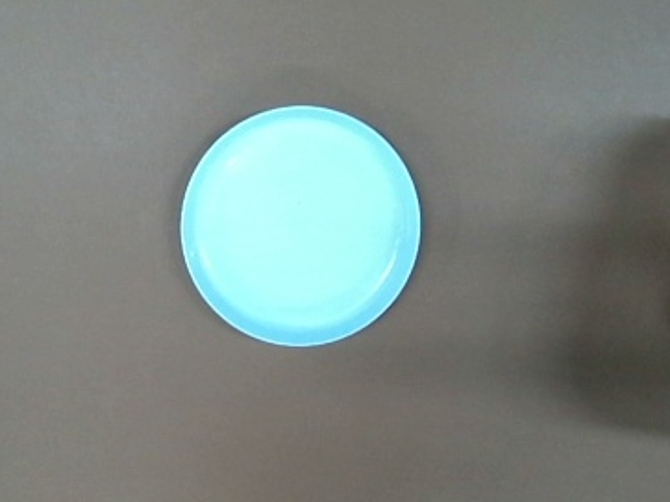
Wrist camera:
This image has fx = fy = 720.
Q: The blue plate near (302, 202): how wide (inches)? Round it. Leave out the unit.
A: 7
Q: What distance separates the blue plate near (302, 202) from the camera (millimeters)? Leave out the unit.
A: 563
